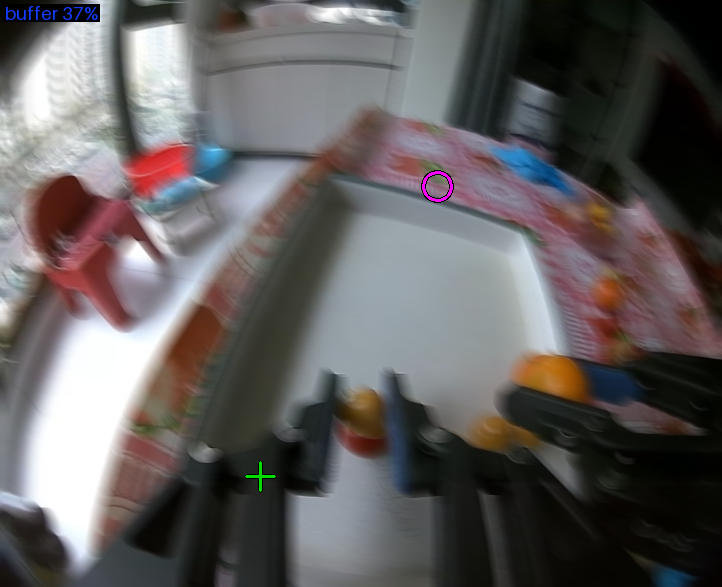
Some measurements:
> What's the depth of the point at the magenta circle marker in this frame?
33.2cm
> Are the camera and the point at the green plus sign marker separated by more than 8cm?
no
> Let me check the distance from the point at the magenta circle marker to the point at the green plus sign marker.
36.2cm
